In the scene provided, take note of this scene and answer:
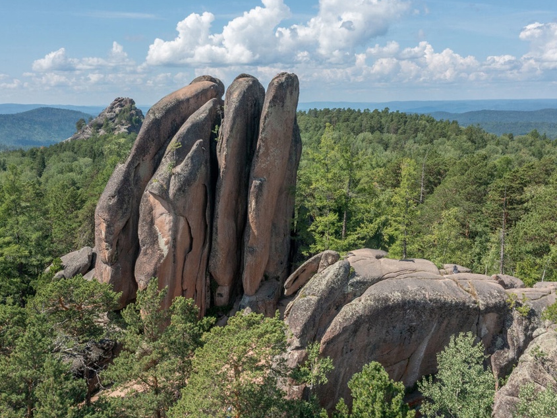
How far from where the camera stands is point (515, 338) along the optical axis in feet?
67.1

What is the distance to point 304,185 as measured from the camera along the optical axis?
27.7 metres

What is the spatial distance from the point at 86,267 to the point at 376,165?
50.2 metres

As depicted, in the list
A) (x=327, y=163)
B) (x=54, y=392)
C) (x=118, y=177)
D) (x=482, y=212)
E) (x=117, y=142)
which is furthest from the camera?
(x=117, y=142)

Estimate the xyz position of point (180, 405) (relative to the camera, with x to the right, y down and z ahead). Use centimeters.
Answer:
(-339, 685, 1436)

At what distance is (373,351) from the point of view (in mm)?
19584

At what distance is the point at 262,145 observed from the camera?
23.1 metres

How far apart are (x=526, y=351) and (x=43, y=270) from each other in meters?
30.2

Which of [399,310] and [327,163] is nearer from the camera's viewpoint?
[399,310]

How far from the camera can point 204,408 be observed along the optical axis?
1326 cm

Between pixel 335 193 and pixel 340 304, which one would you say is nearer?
pixel 340 304

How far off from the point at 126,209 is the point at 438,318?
17958mm

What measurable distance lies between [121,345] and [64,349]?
5.45 m

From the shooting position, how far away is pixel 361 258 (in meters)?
22.9

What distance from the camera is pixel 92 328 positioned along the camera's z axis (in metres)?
20.6

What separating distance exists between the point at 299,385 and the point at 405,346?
6122 millimetres

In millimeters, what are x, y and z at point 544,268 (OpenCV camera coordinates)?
(18523, 4146, 27147)

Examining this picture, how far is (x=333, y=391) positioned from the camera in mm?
19162

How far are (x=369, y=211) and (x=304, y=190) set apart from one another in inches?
245

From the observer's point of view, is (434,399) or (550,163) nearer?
(434,399)

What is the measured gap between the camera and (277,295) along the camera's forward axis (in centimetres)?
2532

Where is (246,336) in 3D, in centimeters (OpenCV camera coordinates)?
(-107, 427, 1363)

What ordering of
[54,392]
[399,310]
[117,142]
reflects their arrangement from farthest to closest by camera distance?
[117,142] → [399,310] → [54,392]
